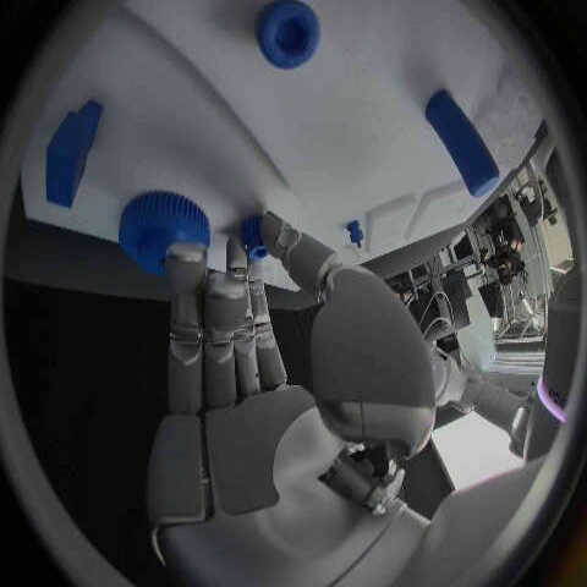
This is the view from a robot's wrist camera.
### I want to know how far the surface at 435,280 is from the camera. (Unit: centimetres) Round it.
Roughly 99 centimetres

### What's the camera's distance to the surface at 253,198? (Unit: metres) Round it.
Roughly 0.10 metres

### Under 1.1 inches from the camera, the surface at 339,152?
Nope

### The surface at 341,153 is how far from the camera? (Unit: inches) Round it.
Roughly 3 inches

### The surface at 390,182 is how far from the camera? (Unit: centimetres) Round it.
Roughly 10 centimetres

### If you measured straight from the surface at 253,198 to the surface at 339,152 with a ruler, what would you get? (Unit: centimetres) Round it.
Roughly 6 centimetres

